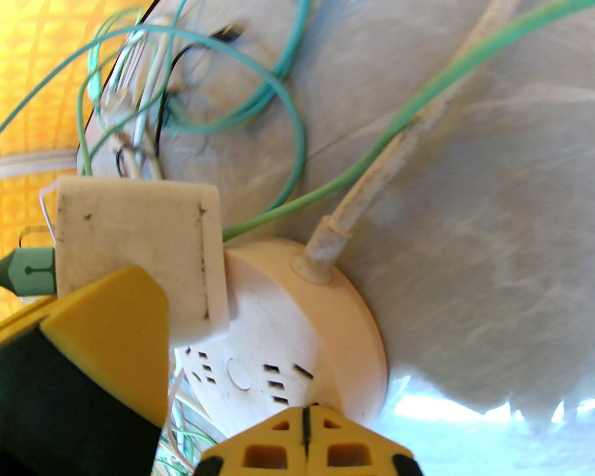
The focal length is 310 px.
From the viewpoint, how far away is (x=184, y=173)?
6.88 inches

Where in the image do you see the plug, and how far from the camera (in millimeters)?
(139, 246), 78 millimeters

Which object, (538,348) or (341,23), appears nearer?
(538,348)

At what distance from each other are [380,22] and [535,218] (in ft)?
0.268

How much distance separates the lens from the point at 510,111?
0.208 ft

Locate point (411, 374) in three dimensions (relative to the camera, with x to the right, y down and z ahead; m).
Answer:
(0.038, 0.041, 0.097)

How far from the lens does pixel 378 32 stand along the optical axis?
0.083 metres

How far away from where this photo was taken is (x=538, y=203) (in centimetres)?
6.3

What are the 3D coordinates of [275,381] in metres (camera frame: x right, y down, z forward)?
(-0.008, 0.042, 0.098)

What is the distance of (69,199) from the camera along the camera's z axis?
64 mm

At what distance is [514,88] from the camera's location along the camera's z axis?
0.060 meters

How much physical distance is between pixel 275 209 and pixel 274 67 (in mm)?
65

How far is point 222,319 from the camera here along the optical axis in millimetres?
96

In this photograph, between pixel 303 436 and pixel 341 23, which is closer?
pixel 303 436

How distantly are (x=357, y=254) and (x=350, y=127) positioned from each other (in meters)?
0.044

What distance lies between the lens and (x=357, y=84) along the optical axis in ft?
0.307

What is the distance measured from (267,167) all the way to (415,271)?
74 millimetres

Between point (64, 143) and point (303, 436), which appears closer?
point (303, 436)
